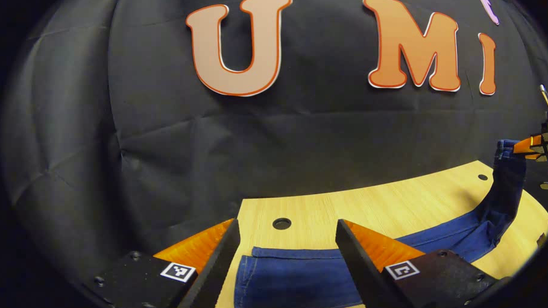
The camera is separated from the dark blue denim jeans near (316, 277) by 34.2 cm.
Along the camera's viewing axis, the pale wooden table near (413, 204) is 50.0 cm out.
Comparing the spot at (267, 235) and the spot at (204, 205), the smaller distance from the camera belongs to the spot at (267, 235).
Comparing how far the spot at (233, 150) and the spot at (200, 247) are from the camera, the farther is the spot at (233, 150).
The segment joining the dark blue denim jeans near (316, 277) and the pale wooden table near (413, 204) has a length of 41.6 cm.
Given the spot at (379, 146) and the spot at (305, 181), the farther one from the lens is the spot at (305, 181).
